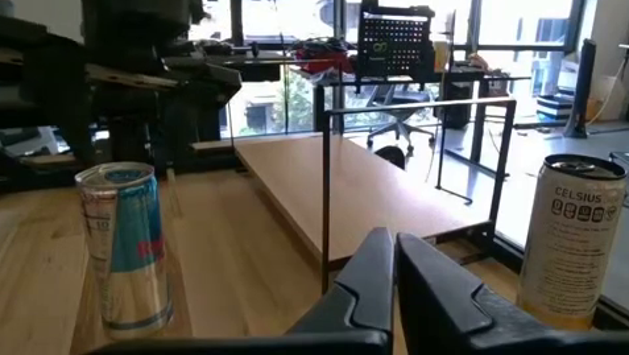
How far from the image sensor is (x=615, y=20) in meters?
4.405

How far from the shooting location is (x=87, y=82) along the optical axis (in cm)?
34.0

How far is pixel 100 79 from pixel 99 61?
1.4cm

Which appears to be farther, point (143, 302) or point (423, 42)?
point (423, 42)

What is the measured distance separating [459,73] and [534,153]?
1.595 metres

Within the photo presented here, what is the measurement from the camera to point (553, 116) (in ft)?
15.016

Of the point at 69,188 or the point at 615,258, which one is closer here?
the point at 69,188

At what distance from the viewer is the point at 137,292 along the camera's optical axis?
0.337 m

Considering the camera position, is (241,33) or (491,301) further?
(241,33)

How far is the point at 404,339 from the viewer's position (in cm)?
8.9

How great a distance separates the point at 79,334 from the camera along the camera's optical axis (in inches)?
14.49

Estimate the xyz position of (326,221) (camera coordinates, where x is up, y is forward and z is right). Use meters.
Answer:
(-0.037, 0.367, 0.011)

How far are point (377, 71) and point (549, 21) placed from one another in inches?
127.57

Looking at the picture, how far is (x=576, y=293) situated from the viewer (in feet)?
0.926

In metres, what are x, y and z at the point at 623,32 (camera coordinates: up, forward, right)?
(1.664, 4.476, 3.529)

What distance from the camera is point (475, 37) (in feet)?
13.985

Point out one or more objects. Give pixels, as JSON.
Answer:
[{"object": "shelf", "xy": [330, 186]}]
